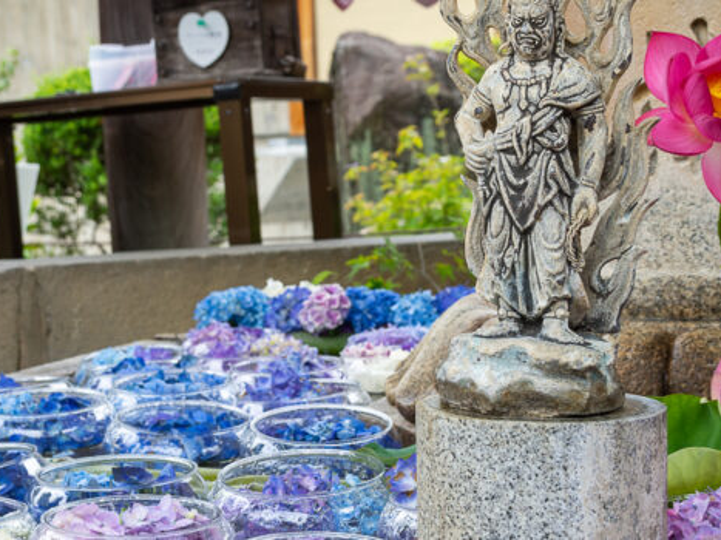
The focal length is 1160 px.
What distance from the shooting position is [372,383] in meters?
2.85

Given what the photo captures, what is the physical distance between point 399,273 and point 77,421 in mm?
2281

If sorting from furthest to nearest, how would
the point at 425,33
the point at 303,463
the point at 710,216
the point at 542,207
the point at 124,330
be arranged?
1. the point at 425,33
2. the point at 124,330
3. the point at 710,216
4. the point at 303,463
5. the point at 542,207

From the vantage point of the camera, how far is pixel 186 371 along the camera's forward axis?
8.78ft

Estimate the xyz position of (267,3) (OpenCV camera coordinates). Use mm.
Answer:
(-364, -1047, 4576)

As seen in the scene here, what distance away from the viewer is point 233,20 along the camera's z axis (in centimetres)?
460

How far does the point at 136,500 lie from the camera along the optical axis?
1.51m

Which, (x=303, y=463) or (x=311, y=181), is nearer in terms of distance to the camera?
(x=303, y=463)

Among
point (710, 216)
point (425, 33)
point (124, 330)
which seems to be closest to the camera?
point (710, 216)

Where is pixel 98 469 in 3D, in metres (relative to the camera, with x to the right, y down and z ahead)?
(-0.39, 0.30, 1.75)

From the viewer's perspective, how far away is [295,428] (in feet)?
6.63

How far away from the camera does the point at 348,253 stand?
14.5ft

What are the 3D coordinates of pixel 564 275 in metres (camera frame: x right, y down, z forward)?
(0.23, 0.01, 1.33)

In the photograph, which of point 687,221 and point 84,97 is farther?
point 84,97

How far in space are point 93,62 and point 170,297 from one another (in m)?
1.09

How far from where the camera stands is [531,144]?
1348mm

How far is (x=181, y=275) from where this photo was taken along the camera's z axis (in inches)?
171

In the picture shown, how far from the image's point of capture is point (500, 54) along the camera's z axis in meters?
1.43

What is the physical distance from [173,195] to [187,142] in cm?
25

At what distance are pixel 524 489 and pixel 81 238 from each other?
32.8 ft

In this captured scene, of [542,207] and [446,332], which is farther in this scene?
[446,332]

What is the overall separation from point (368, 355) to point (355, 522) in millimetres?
1474

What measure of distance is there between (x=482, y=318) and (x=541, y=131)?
1.11 m
